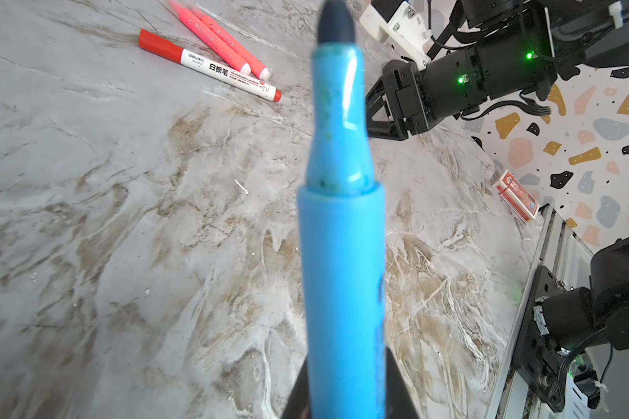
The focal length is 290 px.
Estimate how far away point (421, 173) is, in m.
0.45
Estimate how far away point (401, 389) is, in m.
0.07
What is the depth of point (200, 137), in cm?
28.1
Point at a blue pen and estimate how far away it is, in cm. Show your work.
Pixel: (340, 197)
Edges: (299, 224), (384, 221)
Span in the image = √((384 - 299)² + (224 - 221)²) = 85 px
Physical span ≈ 1.4 cm
Depth = focal length · physical span / span in the image = 290 · 1.4 / 85 = 4.8 cm
